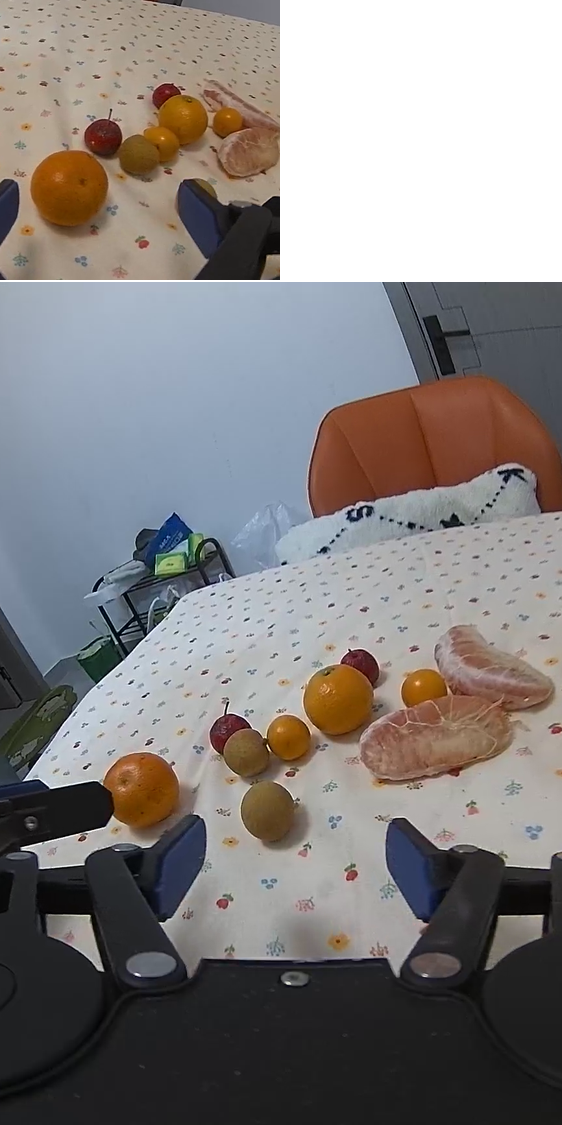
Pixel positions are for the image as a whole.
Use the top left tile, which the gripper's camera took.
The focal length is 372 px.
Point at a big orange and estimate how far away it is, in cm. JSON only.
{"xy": [68, 187], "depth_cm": 18.8}
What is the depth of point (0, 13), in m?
0.419
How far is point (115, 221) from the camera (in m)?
0.214
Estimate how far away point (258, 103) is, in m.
0.377
